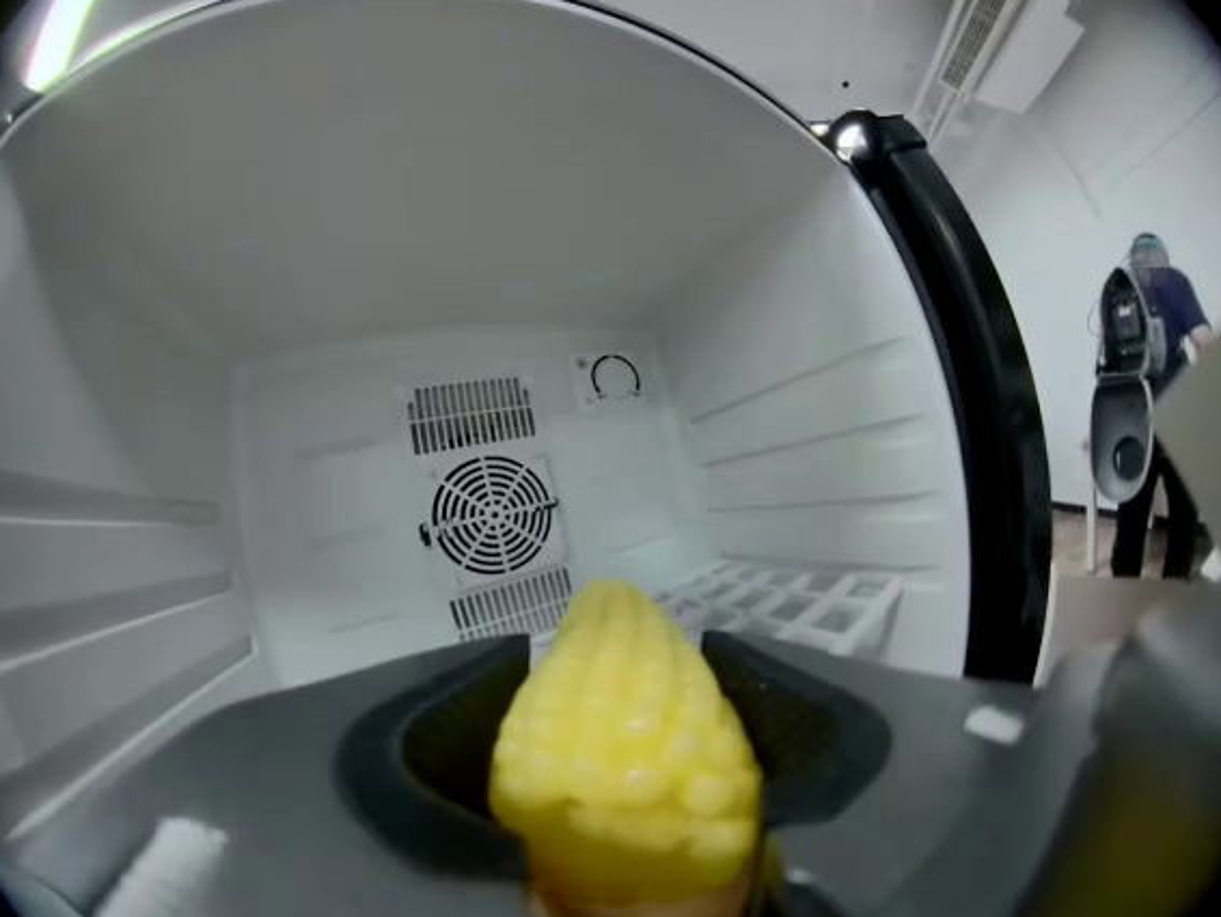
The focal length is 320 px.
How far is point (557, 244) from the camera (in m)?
0.166
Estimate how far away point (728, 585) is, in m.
0.224
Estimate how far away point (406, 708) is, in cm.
5.6
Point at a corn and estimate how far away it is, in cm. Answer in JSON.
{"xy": [620, 756], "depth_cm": 6.7}
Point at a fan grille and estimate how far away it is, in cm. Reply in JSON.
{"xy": [490, 512], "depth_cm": 22.1}
